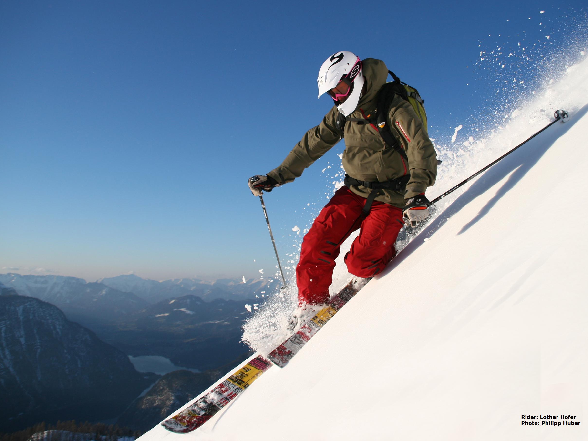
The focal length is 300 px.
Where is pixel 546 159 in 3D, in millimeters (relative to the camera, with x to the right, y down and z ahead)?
(2364, -570, 2817)

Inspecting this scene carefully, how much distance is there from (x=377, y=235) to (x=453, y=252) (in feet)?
3.69

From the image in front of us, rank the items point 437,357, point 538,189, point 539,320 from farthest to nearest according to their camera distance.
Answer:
point 538,189
point 437,357
point 539,320

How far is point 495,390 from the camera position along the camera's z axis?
3.78 feet

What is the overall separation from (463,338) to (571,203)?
112 centimetres

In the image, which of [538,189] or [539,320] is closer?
[539,320]

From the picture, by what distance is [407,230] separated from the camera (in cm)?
475

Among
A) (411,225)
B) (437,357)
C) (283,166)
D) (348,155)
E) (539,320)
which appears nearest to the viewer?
(539,320)

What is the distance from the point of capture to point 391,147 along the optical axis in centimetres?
355

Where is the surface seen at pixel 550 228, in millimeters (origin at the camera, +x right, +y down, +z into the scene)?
(1497, 46, 1752)

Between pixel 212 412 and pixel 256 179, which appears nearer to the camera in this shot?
pixel 212 412

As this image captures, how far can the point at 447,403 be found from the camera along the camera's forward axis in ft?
4.10

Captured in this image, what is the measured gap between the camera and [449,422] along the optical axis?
1.18 metres

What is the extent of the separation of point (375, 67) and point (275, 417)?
3.62 metres

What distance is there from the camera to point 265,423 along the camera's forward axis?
79.6 inches

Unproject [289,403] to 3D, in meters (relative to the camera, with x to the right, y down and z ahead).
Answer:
(-0.03, 1.28, 2.08)

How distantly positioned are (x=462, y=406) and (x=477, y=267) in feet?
3.46

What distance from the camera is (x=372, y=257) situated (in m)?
3.60

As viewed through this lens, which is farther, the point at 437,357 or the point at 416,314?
the point at 416,314

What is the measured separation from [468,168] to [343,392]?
5.68m

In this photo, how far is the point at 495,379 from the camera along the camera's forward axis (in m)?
1.19

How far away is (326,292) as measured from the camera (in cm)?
397

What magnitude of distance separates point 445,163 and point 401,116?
4731 mm
